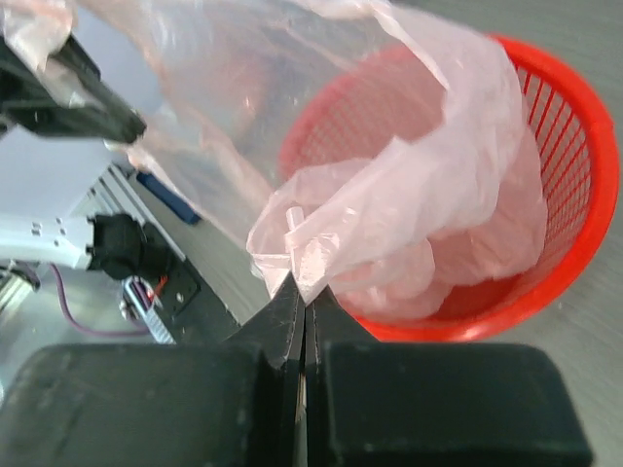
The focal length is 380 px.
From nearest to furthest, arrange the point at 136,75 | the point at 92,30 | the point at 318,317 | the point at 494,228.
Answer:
1. the point at 318,317
2. the point at 494,228
3. the point at 92,30
4. the point at 136,75

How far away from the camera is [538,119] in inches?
12.56

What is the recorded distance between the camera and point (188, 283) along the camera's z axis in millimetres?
625

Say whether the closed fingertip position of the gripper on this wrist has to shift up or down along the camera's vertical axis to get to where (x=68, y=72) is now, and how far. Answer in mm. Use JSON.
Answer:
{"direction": "up", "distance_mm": 100}

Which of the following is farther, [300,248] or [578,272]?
[578,272]

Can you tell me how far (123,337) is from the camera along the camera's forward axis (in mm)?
659

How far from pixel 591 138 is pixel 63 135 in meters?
0.34

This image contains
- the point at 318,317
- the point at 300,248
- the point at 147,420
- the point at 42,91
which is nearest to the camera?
the point at 147,420

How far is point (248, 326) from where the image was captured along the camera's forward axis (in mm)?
89

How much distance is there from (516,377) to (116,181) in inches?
35.07

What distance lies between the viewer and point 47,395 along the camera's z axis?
31mm

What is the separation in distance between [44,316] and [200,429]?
3.041 feet

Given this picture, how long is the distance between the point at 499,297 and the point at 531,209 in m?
0.10

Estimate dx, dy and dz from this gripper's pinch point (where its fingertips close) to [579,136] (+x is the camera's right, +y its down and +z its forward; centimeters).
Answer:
(19.4, -8.7, 12.1)

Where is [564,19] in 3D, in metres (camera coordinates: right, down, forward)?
(0.334, -0.284, 0.502)

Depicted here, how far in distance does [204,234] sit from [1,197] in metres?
0.42

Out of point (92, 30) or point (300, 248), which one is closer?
point (300, 248)

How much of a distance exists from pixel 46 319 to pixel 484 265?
2.693ft

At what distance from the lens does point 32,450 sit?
0.03 meters

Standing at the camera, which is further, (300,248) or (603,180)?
(603,180)

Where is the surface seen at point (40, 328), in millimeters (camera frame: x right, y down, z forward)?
(-551, 193, 762)

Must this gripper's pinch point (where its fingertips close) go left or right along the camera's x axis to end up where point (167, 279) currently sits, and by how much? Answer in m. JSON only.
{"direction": "left", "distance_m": 0.244}

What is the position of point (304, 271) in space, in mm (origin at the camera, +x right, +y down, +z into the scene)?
(-3, 12, 120)

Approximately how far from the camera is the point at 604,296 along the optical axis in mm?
391

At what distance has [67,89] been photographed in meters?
0.19

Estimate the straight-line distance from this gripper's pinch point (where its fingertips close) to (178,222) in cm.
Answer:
58.9

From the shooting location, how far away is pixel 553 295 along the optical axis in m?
0.24
